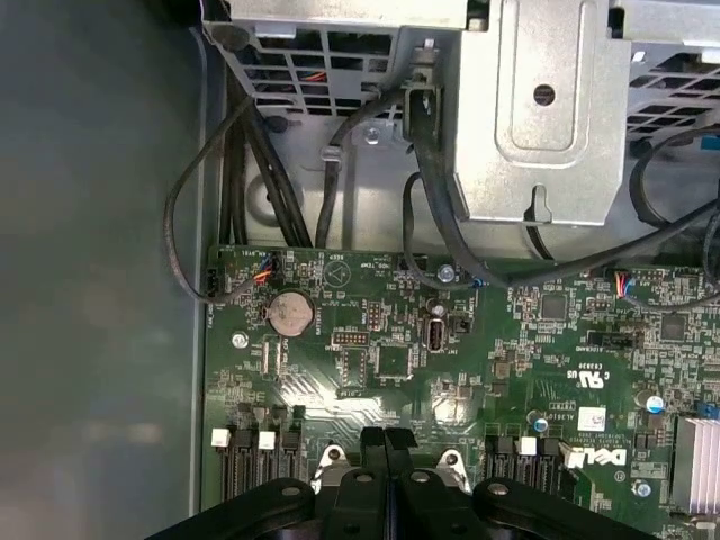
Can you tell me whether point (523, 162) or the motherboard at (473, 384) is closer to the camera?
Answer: Between point (523, 162) and the motherboard at (473, 384), the one that comes first in depth is point (523, 162).
